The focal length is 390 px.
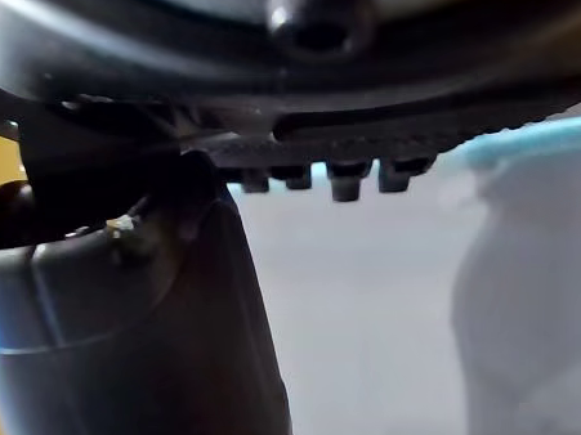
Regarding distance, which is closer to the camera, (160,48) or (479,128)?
(160,48)

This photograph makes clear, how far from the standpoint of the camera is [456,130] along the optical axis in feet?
0.244

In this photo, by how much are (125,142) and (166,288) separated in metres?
0.025

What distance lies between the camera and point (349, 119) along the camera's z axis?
70mm

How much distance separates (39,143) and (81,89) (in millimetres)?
13

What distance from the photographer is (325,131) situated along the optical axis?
7.2cm

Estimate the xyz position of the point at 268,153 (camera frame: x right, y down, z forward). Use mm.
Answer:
(-4, -13, 77)

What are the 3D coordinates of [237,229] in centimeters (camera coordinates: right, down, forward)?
(-1.0, 0.2, 7.3)

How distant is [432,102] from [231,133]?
0.114 ft

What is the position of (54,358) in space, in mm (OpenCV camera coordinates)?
(-37, 22, 59)

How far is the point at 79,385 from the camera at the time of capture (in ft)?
0.200

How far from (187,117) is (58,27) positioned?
0.021m

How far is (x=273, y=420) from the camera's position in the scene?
8.2cm

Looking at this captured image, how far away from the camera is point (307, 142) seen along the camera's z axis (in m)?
0.074

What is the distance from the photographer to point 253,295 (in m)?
0.079

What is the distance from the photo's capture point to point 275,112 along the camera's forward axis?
0.202 ft

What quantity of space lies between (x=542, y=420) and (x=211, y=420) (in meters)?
0.226

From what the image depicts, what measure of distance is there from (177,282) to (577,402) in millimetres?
246

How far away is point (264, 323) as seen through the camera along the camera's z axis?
0.275 feet
